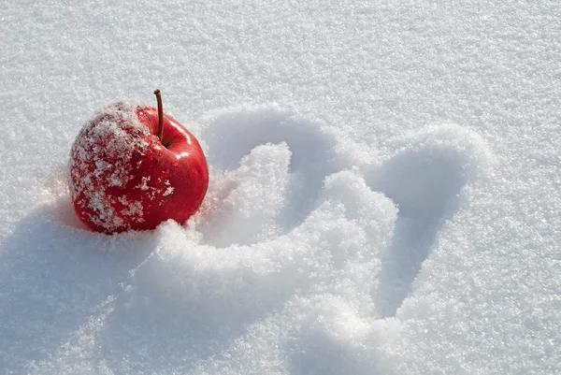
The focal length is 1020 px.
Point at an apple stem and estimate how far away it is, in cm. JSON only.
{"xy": [160, 115], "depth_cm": 55.7}
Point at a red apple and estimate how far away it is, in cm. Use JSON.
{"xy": [135, 168], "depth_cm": 54.6}
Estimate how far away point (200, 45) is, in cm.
68.6
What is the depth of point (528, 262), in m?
0.541
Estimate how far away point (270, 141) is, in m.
0.624
